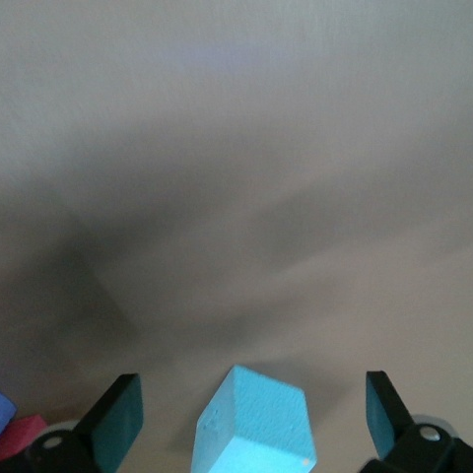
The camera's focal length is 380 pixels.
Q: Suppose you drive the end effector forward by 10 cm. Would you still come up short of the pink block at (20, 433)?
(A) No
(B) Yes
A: (A)
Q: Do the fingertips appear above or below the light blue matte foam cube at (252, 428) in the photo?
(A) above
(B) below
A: (A)
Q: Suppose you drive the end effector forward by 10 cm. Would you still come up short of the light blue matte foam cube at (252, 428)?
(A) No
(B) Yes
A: (A)
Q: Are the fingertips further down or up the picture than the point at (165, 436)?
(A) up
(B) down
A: (A)
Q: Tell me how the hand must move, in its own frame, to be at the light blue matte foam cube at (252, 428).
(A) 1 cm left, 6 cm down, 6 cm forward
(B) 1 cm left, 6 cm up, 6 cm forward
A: (A)
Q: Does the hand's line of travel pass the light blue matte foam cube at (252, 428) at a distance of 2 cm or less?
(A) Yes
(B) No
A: (B)
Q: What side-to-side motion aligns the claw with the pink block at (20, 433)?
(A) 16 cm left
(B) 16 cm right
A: (A)
